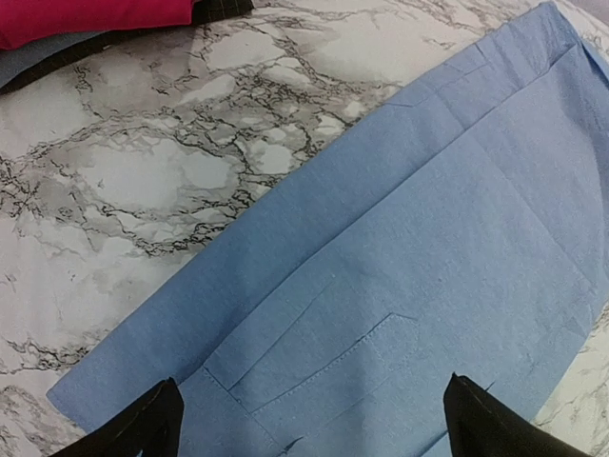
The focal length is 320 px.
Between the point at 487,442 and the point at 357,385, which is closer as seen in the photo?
the point at 487,442

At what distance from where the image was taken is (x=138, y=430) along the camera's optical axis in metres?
0.07

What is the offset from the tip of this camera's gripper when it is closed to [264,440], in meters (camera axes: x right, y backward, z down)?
(-0.028, -0.069, 0.068)

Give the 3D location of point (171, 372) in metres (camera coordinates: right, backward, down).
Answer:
(-0.082, -0.166, 0.081)

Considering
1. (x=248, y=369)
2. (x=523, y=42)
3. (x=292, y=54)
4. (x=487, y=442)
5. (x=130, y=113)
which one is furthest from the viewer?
(x=523, y=42)

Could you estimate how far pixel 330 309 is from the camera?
18.2cm

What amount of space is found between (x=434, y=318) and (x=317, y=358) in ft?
0.27

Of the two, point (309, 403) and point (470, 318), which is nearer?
point (309, 403)

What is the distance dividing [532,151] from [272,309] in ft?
0.82

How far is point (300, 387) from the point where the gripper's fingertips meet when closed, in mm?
86

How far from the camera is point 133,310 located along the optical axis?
0.577ft

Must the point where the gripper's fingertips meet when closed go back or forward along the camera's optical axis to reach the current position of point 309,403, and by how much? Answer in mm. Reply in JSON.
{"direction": "forward", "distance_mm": 77}

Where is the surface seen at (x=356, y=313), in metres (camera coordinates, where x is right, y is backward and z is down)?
(0.027, -0.185, 0.046)

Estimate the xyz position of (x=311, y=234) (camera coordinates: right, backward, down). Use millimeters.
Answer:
(1, -192, 0)

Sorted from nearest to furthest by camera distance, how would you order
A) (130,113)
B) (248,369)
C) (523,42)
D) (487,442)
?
(487,442) < (248,369) < (130,113) < (523,42)

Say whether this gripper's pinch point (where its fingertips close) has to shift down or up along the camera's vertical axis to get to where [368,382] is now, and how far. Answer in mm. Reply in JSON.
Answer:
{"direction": "down", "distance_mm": 36}

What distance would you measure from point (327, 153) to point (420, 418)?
18.5 cm

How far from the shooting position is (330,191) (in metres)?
0.20

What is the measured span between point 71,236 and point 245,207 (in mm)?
126

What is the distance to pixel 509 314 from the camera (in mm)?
200

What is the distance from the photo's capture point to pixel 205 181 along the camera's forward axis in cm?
19.5

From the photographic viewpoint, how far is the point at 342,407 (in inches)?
6.82

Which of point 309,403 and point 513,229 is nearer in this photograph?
point 309,403

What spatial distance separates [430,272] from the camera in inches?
7.87

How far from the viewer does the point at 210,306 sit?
176mm

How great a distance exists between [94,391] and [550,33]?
0.57 meters

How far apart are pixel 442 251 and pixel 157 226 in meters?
0.19
